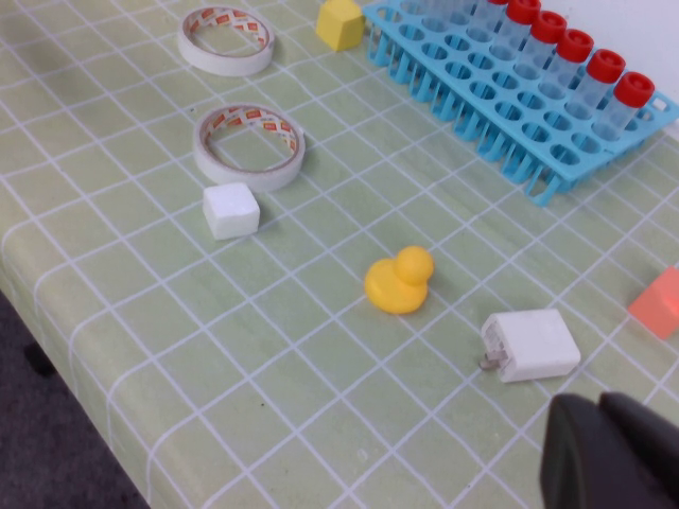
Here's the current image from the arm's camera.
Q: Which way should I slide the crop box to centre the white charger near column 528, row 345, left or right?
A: Right
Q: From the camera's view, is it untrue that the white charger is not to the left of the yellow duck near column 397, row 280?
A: No
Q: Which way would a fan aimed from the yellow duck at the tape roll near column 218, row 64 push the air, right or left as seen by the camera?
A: Left
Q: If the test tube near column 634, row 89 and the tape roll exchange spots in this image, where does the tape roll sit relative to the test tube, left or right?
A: Right
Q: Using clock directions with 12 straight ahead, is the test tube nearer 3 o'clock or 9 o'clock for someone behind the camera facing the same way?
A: 3 o'clock
